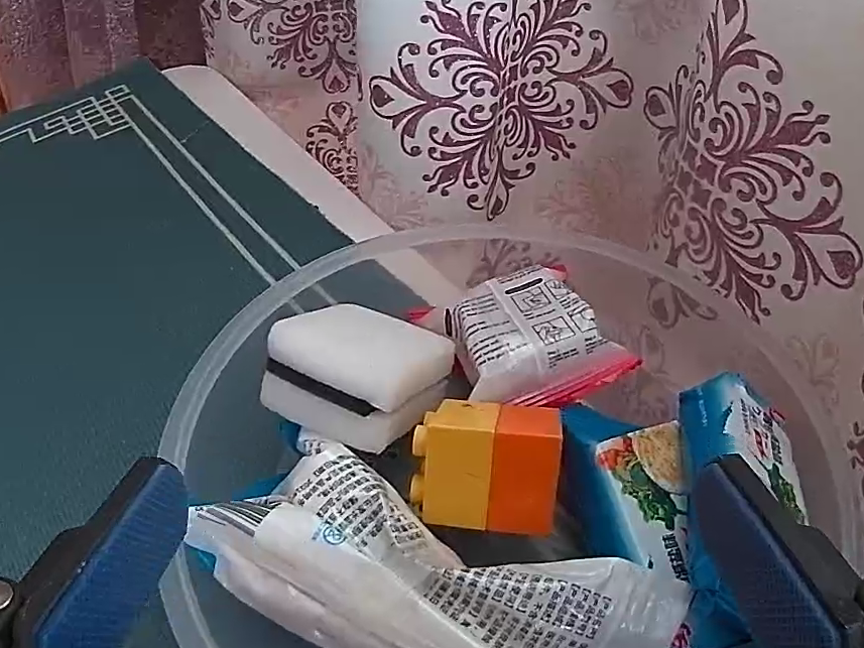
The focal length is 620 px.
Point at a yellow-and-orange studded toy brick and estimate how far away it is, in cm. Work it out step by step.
Pixel: (487, 462)
Endpoints: (417, 460), (558, 473)
Size in the image = √((558 − 417)² + (473 − 460)²) = 142 px
Actual size ≈ 4.0 cm
Depth = focal length × actual size / size in the image = 620 × 4.0 / 142 = 17.5 cm
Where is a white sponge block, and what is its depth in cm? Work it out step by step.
Pixel: (375, 357)
Endpoints: (275, 322), (438, 382)
Size in the image = √((438 − 275)² + (382 − 322)²) = 174 px
Actual size ≈ 5.2 cm
Depth = focal length × actual size / size in the image = 620 × 5.2 / 174 = 18.5 cm
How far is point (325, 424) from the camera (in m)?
0.18
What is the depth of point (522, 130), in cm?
31.0
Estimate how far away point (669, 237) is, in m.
0.25
